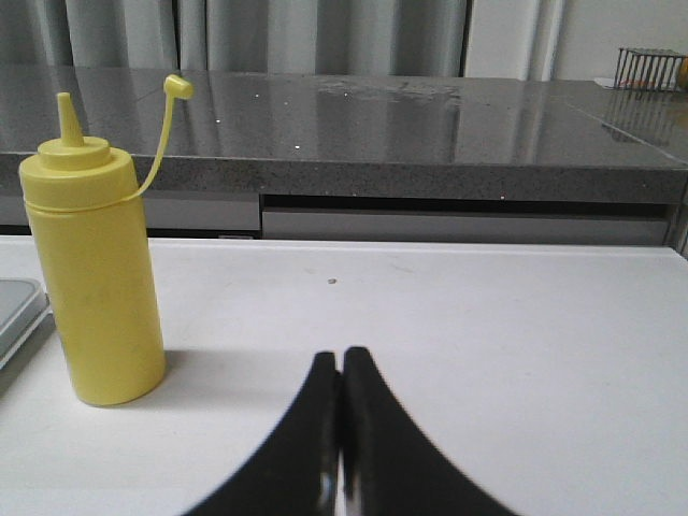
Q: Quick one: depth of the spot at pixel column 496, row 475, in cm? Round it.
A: 32 centimeters
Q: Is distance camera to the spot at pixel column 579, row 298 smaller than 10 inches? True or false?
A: false
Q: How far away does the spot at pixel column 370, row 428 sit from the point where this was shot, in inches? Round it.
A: 3 inches
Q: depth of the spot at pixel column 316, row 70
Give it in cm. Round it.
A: 112 centimeters
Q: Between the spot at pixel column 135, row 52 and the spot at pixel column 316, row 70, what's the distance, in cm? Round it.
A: 37 centimeters
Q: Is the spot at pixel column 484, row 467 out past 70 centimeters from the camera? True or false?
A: false
